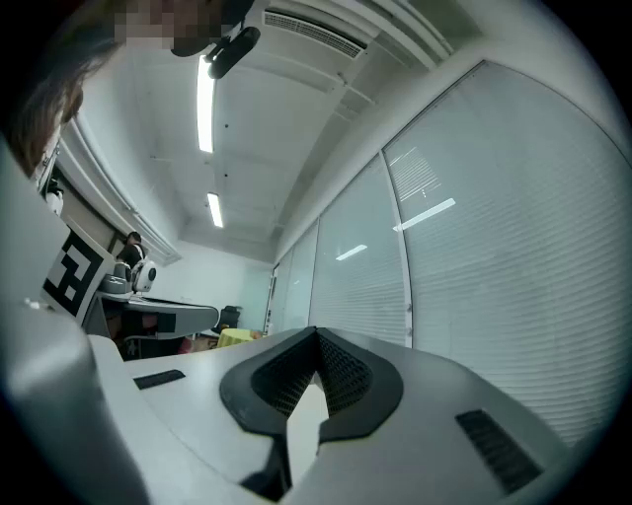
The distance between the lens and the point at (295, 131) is 195 centimetres.
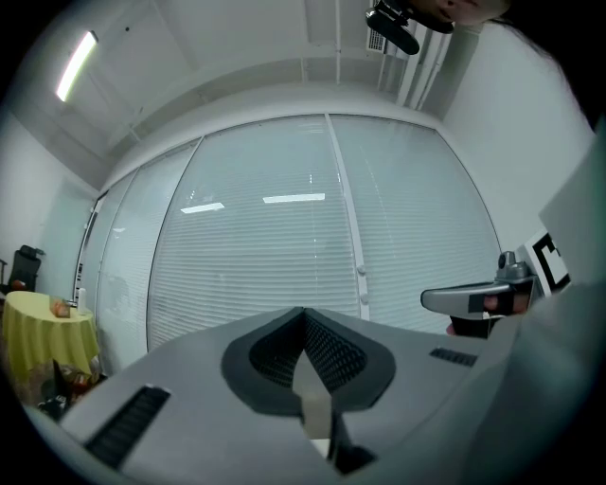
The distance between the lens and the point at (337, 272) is 54 centimetres.
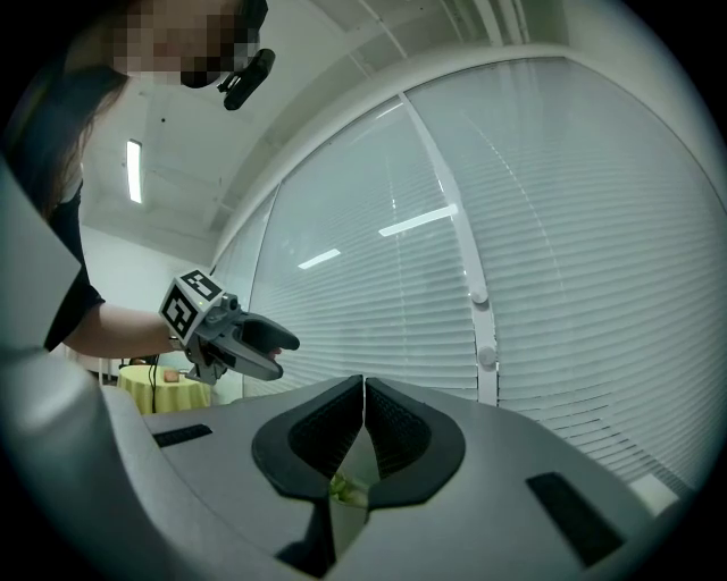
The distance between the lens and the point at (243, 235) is 152 centimetres.
